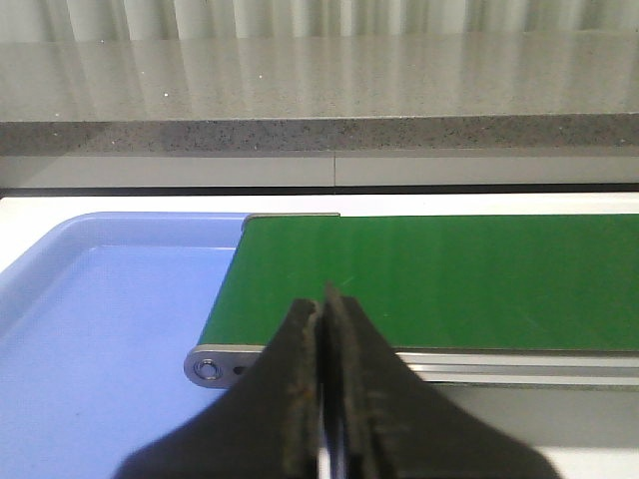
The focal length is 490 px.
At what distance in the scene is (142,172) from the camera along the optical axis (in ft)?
1.964

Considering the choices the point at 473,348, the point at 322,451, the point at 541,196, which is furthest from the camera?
the point at 541,196

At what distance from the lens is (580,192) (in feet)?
1.887

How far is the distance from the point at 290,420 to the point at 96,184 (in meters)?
0.612

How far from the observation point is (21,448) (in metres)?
0.294

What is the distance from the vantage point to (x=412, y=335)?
270 millimetres

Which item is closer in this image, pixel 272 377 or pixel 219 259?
pixel 272 377

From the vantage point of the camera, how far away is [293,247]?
356 mm

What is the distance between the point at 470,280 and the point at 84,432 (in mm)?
257

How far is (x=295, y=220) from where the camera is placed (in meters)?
0.390

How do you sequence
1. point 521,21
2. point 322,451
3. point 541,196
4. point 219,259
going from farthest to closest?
point 521,21 > point 541,196 > point 219,259 > point 322,451

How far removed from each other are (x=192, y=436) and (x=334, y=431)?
41 millimetres

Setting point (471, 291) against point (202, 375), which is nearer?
point (202, 375)

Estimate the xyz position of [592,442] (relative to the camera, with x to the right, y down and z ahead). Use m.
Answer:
(0.158, 0.131, 0.287)

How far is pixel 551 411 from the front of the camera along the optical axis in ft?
0.965

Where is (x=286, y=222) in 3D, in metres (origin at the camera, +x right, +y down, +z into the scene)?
(-0.027, 0.004, 0.388)

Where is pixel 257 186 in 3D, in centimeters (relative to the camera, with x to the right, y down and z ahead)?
(-7.8, -3.8, 59.9)

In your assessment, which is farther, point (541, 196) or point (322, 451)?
point (541, 196)

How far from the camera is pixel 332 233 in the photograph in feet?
1.221

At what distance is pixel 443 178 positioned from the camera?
1.908 ft

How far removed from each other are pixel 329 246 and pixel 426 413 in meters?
0.285

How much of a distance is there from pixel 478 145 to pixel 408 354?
351 millimetres

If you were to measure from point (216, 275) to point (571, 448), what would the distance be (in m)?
0.297
